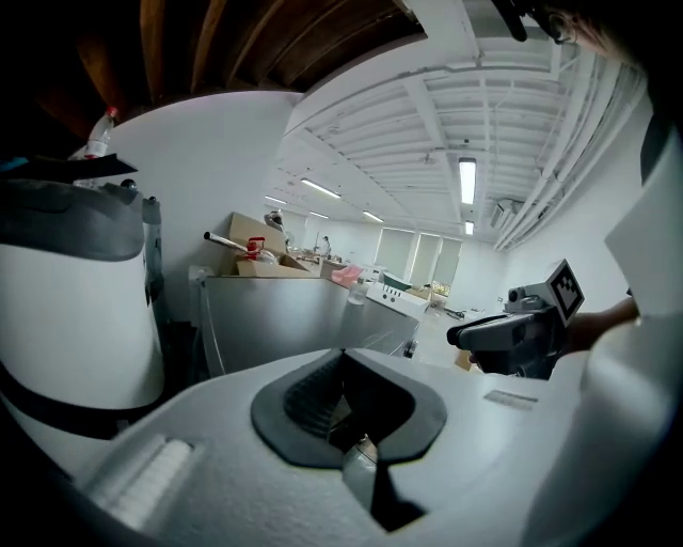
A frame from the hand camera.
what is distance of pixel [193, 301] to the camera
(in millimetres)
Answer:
782 millimetres
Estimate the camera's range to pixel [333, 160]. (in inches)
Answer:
99.3 inches
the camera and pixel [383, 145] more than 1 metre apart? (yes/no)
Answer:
yes
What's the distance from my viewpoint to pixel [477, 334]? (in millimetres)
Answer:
151 millimetres
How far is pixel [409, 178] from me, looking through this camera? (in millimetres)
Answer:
2800 millimetres
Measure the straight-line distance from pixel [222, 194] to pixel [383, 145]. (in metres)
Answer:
2.229 metres
